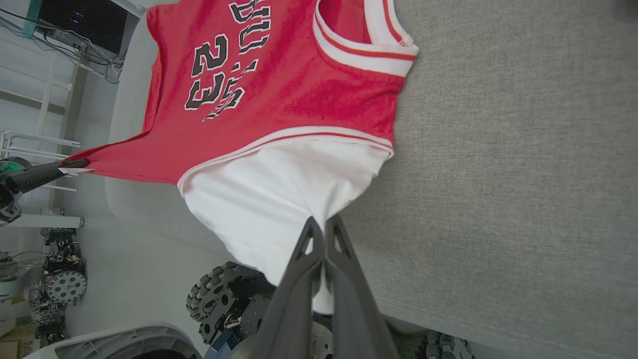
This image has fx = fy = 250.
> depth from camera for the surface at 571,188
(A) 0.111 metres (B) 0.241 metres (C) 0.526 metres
A
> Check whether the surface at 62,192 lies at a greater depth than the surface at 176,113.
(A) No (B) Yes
B
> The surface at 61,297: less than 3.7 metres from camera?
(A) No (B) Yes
B
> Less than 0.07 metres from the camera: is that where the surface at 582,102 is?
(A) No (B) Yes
A
